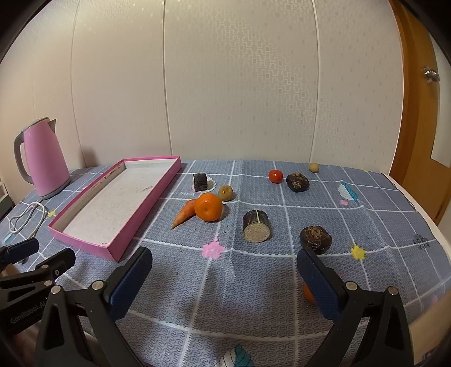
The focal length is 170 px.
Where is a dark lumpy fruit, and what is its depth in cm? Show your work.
Location: (298, 182)
Opposite edges: (294, 172), (300, 192)
Apparent size = √((300 − 294)² + (192 − 172)²) = 21 px
Actual size ≈ 3.9 cm
Distance = focal length × actual size ÷ apparent size = 170 × 3.9 ÷ 21 = 31.6 cm
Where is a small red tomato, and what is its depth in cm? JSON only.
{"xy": [275, 176], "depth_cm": 33.5}
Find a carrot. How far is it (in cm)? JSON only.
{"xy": [185, 213], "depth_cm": 25.4}
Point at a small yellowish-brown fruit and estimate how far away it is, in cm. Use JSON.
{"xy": [226, 192], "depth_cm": 28.6}
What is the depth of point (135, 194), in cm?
32.0
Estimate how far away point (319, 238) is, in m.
0.185
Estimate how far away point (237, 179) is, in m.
0.360
